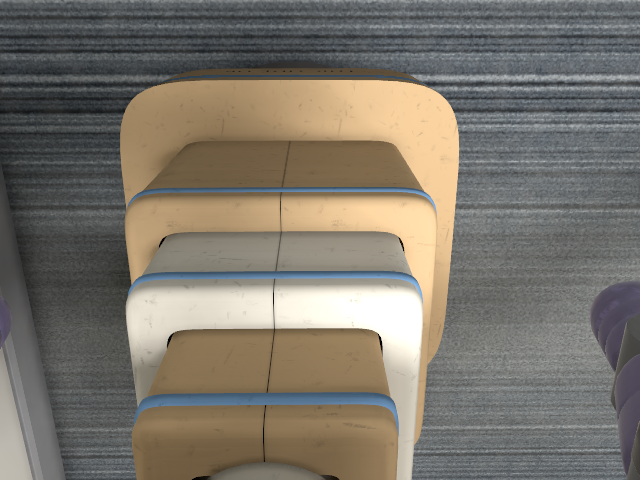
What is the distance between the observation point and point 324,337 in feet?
1.59

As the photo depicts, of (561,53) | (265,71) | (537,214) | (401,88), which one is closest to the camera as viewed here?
(401,88)

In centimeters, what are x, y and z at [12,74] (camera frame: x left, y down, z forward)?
(53.1, -28.6, 101.2)

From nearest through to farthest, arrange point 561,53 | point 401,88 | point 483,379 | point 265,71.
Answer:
point 401,88 → point 265,71 → point 561,53 → point 483,379

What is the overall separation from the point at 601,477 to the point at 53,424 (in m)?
1.25

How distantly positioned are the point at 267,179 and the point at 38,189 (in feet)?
2.07

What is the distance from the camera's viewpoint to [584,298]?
1.18 metres

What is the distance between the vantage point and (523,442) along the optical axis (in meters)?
1.32

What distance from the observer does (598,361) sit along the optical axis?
1.24 meters

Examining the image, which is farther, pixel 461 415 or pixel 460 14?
pixel 461 415

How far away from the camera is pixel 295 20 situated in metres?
0.98

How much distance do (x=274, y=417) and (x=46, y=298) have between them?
36.86 inches

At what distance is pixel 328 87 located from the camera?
83.2cm

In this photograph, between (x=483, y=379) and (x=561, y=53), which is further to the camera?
(x=483, y=379)

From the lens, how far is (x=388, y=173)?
0.69 metres

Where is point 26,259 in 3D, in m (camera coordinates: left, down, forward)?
(0.571, 0.038, 1.140)

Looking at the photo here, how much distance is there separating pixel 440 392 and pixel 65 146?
900 mm

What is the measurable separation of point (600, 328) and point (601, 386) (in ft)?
4.25

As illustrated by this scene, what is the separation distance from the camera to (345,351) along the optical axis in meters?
0.47

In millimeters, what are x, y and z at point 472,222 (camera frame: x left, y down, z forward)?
(-292, -33, 1121)

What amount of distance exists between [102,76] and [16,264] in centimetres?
40.4

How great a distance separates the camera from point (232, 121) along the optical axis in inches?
33.39

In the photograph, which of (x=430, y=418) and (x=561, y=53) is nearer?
(x=561, y=53)
